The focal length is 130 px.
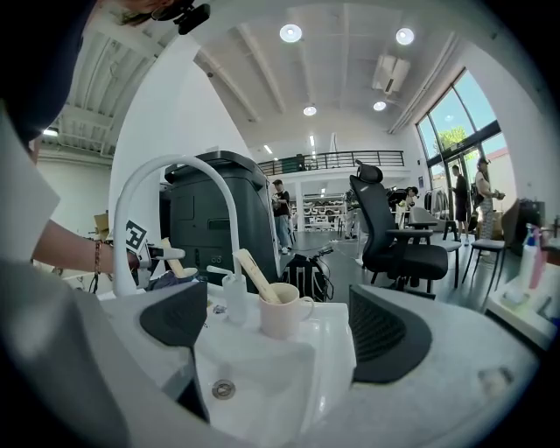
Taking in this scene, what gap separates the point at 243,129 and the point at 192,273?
6802 millimetres

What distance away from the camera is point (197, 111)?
1.54 meters

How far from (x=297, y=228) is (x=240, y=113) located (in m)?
5.58

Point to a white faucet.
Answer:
[150, 170]

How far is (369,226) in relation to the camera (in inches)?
29.79

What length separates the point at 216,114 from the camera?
198.9 centimetres

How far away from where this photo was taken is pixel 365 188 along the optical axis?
83.6 centimetres

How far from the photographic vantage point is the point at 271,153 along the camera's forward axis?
583.5 cm

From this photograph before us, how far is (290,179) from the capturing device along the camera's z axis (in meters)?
5.53

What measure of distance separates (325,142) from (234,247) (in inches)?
244.60

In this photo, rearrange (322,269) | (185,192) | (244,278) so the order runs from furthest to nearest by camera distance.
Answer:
1. (322,269)
2. (185,192)
3. (244,278)

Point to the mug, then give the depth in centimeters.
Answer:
[282, 318], 21.9 centimeters

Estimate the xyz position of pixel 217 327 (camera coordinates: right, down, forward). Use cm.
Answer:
(-14.6, 25.6, 25.0)

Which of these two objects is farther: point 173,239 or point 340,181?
point 340,181

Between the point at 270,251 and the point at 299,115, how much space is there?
601.0cm

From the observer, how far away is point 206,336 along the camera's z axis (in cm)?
21.9

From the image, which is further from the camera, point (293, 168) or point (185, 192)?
point (293, 168)

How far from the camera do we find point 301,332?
226mm

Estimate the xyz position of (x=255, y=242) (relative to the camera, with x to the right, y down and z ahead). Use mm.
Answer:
(-107, 103, 616)
